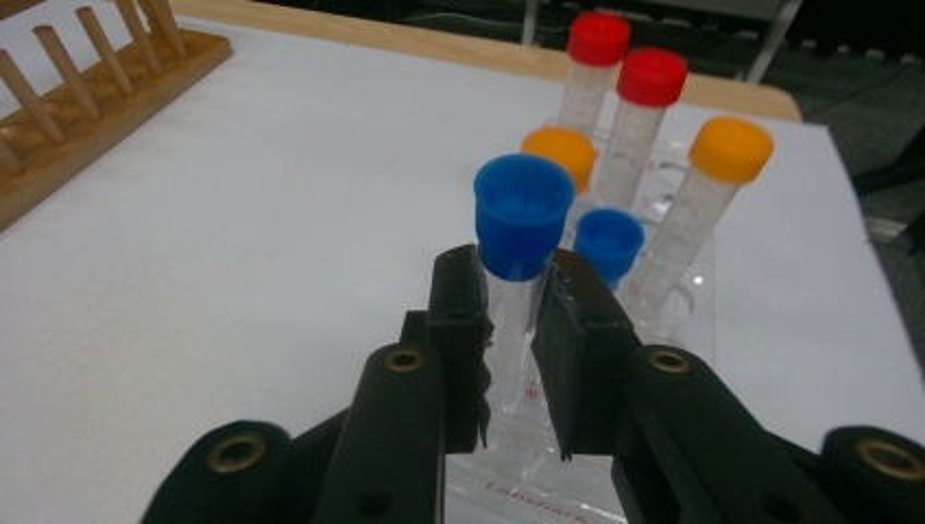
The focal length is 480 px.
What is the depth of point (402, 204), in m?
0.292
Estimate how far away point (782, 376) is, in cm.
22.1
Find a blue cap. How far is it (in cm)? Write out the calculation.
Position in the image: (524, 191)
Endpoints: (476, 217), (563, 217)
Apparent size = 563 - 476 = 87 px
Real size ≈ 1.3 cm
Depth = focal length × real size / apparent size = 480 × 1.3 / 87 = 7.2 cm
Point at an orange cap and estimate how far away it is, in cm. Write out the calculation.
Position in the image: (734, 147)
Endpoints: (698, 133), (762, 166)
Apparent size = √((762 - 698)² + (166 - 133)²) = 72 px
Real size ≈ 2.0 cm
Depth = focal length × real size / apparent size = 480 × 2.0 / 72 = 13.3 cm
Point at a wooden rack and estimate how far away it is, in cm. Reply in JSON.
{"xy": [75, 121], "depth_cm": 31.2}
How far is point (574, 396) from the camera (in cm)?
7.7
